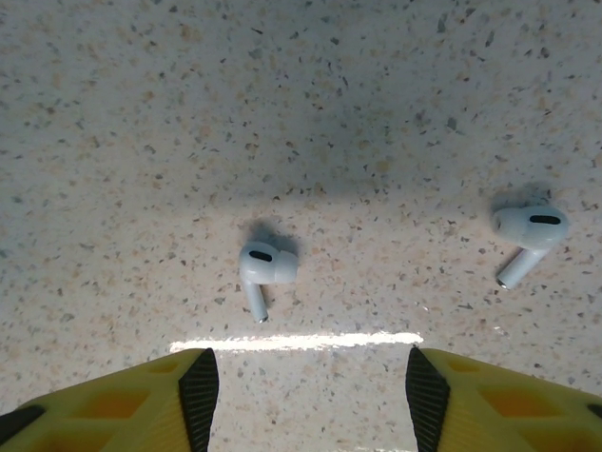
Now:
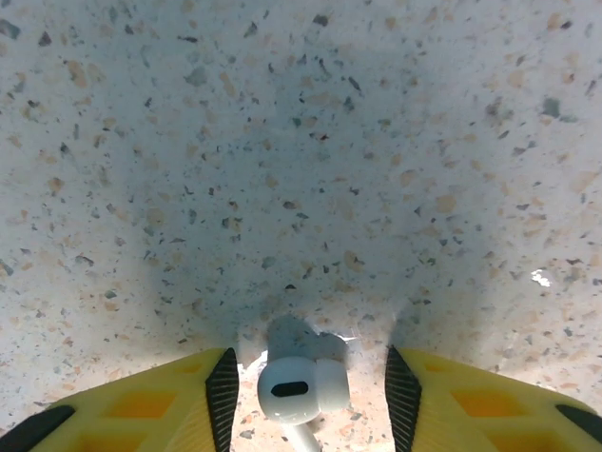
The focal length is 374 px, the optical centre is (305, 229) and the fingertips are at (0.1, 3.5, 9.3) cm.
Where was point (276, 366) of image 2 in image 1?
[254, 244]
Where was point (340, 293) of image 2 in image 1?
[307, 210]
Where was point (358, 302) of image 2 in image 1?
[316, 218]
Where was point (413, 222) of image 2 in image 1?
[361, 173]
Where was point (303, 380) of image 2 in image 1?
[270, 255]
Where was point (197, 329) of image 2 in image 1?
[208, 214]
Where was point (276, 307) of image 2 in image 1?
[264, 210]
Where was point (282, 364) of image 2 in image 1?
[259, 243]
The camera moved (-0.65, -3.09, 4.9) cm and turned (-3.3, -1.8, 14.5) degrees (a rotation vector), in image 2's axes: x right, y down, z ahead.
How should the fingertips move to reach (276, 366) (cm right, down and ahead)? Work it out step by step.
Same point in image 1: (254, 244)
Lens distortion: small
With the camera's turn undone = (254, 244) rotated by (3.3, 1.8, -14.5) degrees = (269, 233)
Parallax in y = 233 - 366 = -133 px
Pixels from centre = 233 - 229 = 4 px
Depth = (focal length * move down - pixels from centre * move ahead) / parallax = (374 * (-3.09) - 4 * 4.9) / (-133) = (-1155.66 - 19.6) / (-133) = -1175.26 / (-133) = 8.8 cm
Right of the camera = (x - centre x) * depth / focal length = (276 - 305) * 8.8 / 374 = -0.7 cm
Down from the camera = (y - centre y) * depth / focal length = (366 - 229) * 8.8 / 374 = 3.2 cm
Offset = (right, down, depth) - fingertips = (-0.7, 3.2, 8.8) - (0.1, 3.5, 9.3) = (-0.8, -0.3, -0.5) cm
Would closing now pinch that exact spot? yes
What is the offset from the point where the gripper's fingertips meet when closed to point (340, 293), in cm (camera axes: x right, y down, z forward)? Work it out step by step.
Same point in image 1: (307, 210)
Lens distortion: small
With the camera's turn undone = (307, 210) rotated by (3.3, 1.8, -14.5) degrees = (311, 187)
Parallax in y = 187 - 293 = -106 px
Pixels from centre = 187 - 229 = -42 px
Depth = (focal length * move down - pixels from centre * move ahead) / parallax = (374 * (-3.09) - (-42) * 4.9) / (-106) = (-1155.66 - (-205.8)) / (-106) = -949.86 / (-106) = 9.0 cm
Right of the camera = (x - centre x) * depth / focal length = (340 - 305) * 9.0 / 374 = 0.8 cm
Down from the camera = (y - centre y) * depth / focal length = (293 - 229) * 9.0 / 374 = 1.5 cm
Offset = (right, down, depth) - fingertips = (0.8, 1.5, 9.0) - (0.1, 3.5, 9.3) = (0.7, -2.0, -0.3) cm
Would closing now pinch that exact spot? no
